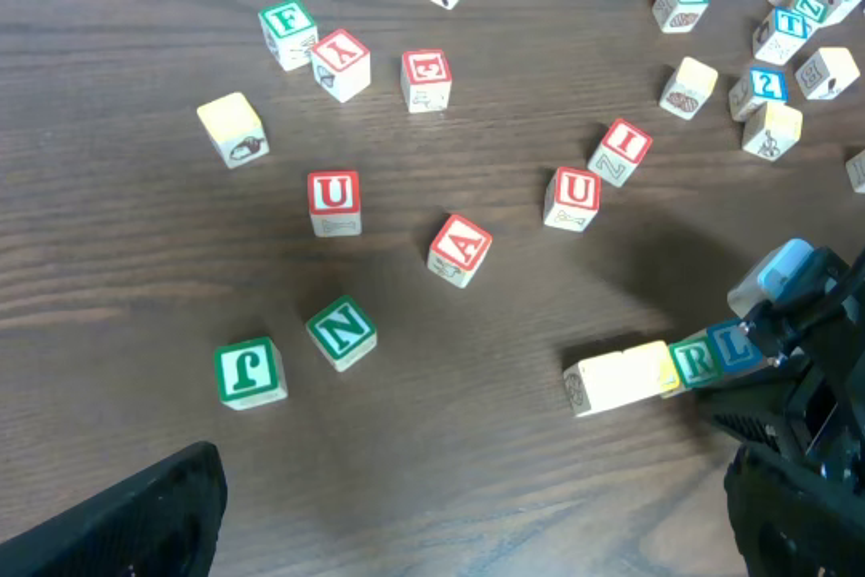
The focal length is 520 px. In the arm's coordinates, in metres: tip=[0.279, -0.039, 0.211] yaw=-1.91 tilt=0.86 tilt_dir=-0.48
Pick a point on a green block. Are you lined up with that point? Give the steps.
Green block: at (341, 327)
Going straight down, the gripper lands at: (405, 494)
Error right in the picture ≈ -0.042 m
Error up in the picture ≈ 0.086 m
Picture right, in the arm's axes = (cos(yaw), sin(yaw)) = (cos(-1.91), sin(-1.91)) = (-0.333, -0.943)
Picture up, in the arm's axes = (-sin(yaw), cos(yaw)) = (0.943, -0.333)
Move = error right · picture right + error up · picture up = -0.042 · (-0.333, -0.943) + 0.086 · (0.943, -0.333) = (0.095, 0.011) m
Target = tip + move = (0.279, -0.039) + (0.095, 0.011) = (0.374, -0.028) m
Length of the move = √(0.095² + 0.011²) = 0.096 m
Lined up (within 0.02 m)? 0.096 ≥ 0.02, so no
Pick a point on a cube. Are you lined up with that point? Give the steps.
Cube: at (249, 361)
Going straight down, the gripper lands at: (405, 494)
Error right in the picture ≈ -0.087 m
Error up in the picture ≈ 0.064 m
Picture right, in the arm's axes = (cos(yaw), sin(yaw)) = (cos(-1.91), sin(-1.91)) = (-0.333, -0.943)
Picture up, in the arm's axes = (-sin(yaw), cos(yaw)) = (0.943, -0.333)
Move = error right · picture right + error up · picture up = -0.087 · (-0.333, -0.943) + 0.064 · (0.943, -0.333) = (0.089, 0.061) m
Target = tip + move = (0.279, -0.039) + (0.089, 0.061) = (0.368, 0.022) m
Length of the move = √(0.089² + 0.061²) = 0.108 m
Lined up (within 0.02 m)? 0.108 ≥ 0.02, so no
